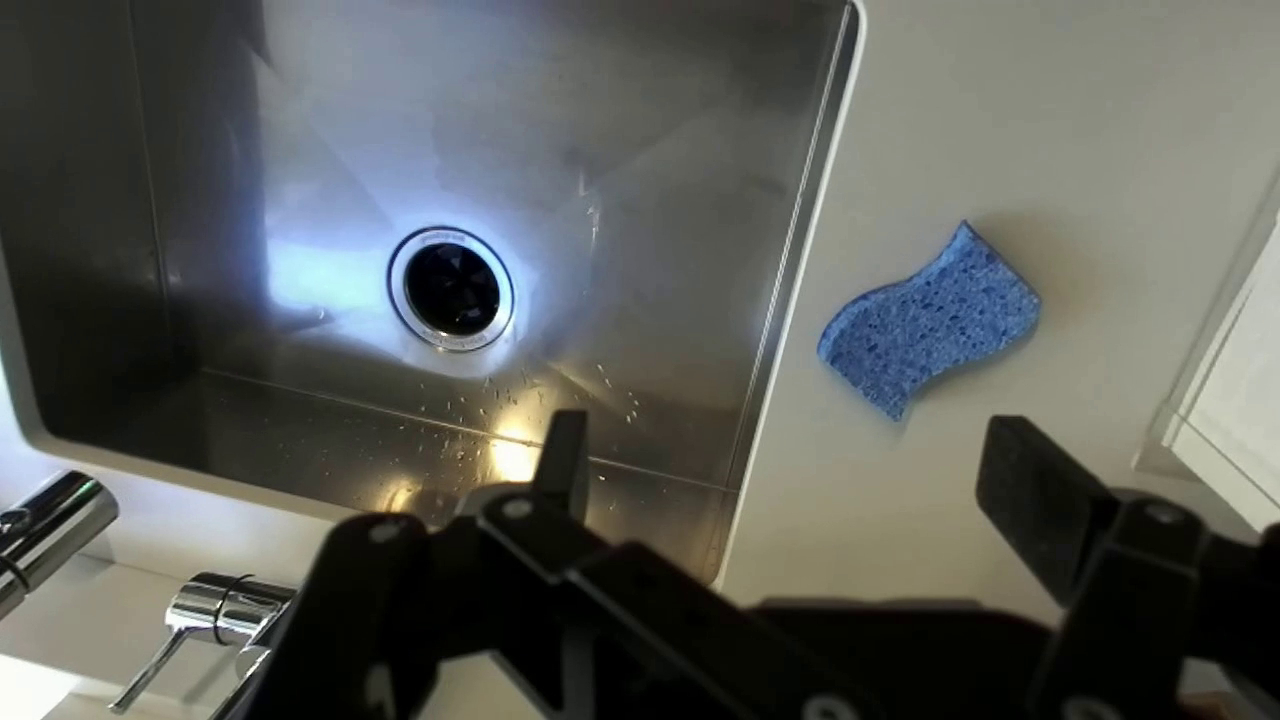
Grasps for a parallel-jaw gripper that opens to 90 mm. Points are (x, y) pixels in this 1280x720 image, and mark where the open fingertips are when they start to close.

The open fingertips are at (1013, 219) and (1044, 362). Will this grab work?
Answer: No

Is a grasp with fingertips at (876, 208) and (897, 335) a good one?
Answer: No

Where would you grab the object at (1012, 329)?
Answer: [[880, 266], [964, 375]]

